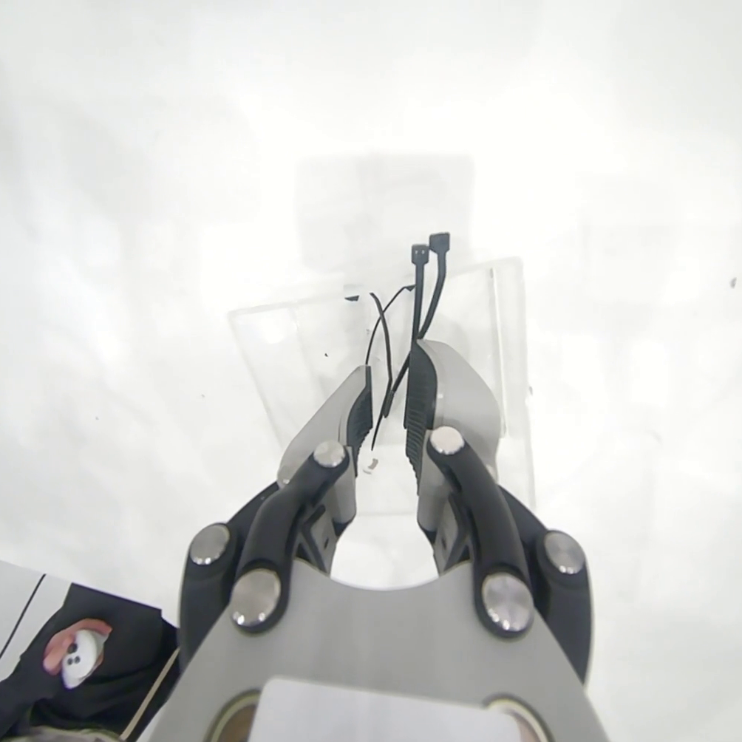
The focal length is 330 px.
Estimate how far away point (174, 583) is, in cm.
25.2
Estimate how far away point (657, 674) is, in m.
0.206
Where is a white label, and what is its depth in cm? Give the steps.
Location: (308, 732)
Opposite edges: (252, 729), (518, 729)
Size in the image = 518 - 252 = 266 px
Real size ≈ 3.4 cm
Distance = focal length × real size / size in the image = 330 × 3.4 / 266 = 4.2 cm
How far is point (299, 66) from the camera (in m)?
0.111
